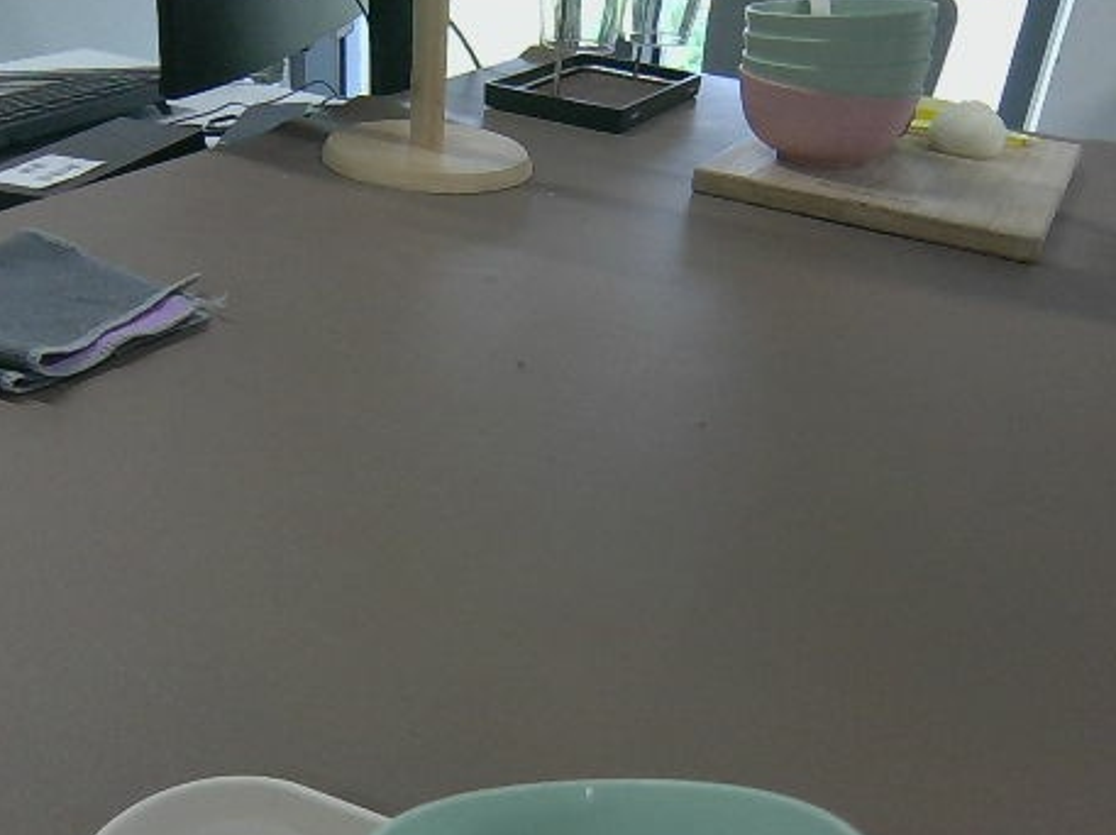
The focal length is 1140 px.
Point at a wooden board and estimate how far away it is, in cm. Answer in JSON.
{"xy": [990, 206], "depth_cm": 78.2}
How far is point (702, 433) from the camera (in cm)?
48.8
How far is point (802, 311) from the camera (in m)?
0.624
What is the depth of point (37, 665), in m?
0.330
